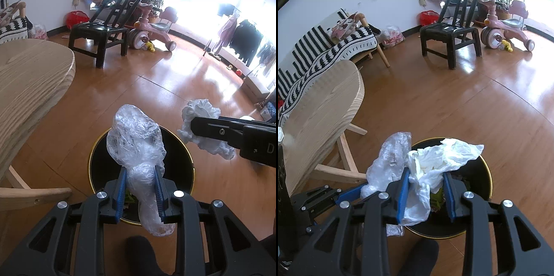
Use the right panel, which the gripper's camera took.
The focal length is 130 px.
What's the depth to the white tissue at (x=442, y=163)? Roughly is fine. Don't use digits.
=> ten centimetres
Is the spot at (x=529, y=146) located more distant from the camera compared to the spot at (x=471, y=102)? Reply YES or NO.
=> NO
Please report the distance between the lens and the spot at (x=466, y=126). Roughly is fine. Don't use digits.
=> fifty-nine centimetres
